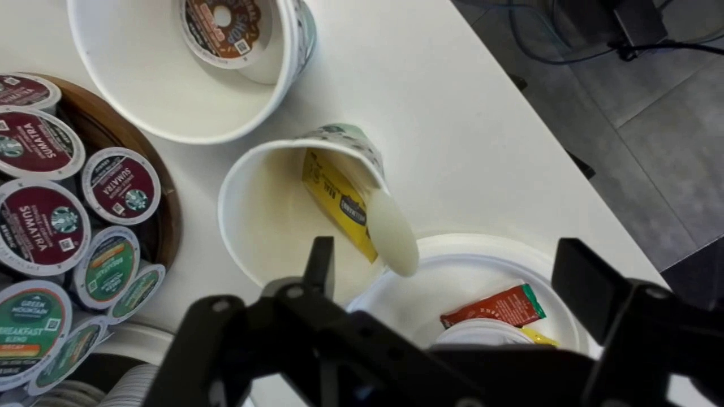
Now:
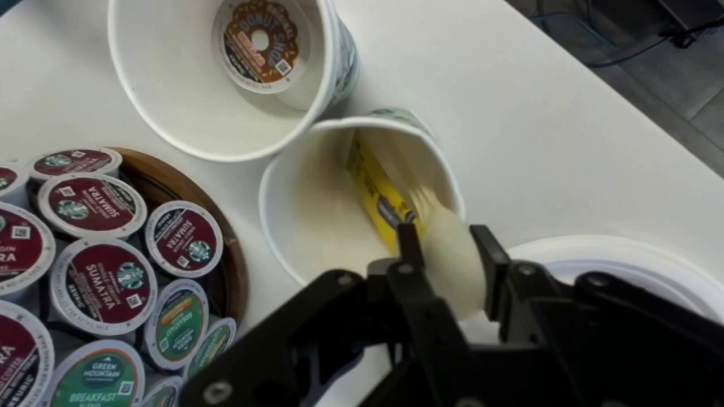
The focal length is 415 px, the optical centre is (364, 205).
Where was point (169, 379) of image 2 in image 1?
[95, 318]
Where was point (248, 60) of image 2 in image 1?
[207, 32]
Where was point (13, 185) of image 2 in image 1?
out of view
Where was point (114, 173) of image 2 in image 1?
[51, 108]
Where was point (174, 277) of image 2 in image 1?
[108, 223]
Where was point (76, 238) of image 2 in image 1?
[10, 178]
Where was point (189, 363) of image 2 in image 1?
[115, 304]
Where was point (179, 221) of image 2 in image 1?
[117, 168]
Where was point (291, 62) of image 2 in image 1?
[250, 43]
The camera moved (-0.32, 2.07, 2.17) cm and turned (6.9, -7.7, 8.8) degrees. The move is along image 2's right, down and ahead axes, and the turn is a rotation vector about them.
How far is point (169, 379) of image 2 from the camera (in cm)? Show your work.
Same point in image 1: (95, 318)
Lens distortion: small
Without the rotation = (95, 318) rotated by (-6.9, 7.7, -8.8) degrees = (181, 399)
Disparity in y = 399 - 379 = 20 px
Pixels from centre = 399 - 205 = 194 px
Depth = (focal length · move down - pixels from centre · move ahead) / disparity = (415 · 2.07 - 194 · 2.17) / 20 = (859.05 - 420.98) / 20 = 438.07 / 20 = 21.9 cm
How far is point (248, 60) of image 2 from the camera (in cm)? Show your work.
Same point in image 1: (207, 32)
Lens distortion: small
Without the rotation = (207, 32) rotated by (-6.9, 7.7, -8.8) degrees = (254, 113)
Disparity in y = 113 - 60 = 53 px
Pixels from centre = 113 - 205 = -92 px
Depth = (focal length · move down - pixels from centre · move ahead) / disparity = (415 · 2.07 - (-92) · 2.17) / 53 = (859.05 - (-199.64)) / 53 = 1058.69 / 53 = 20.0 cm
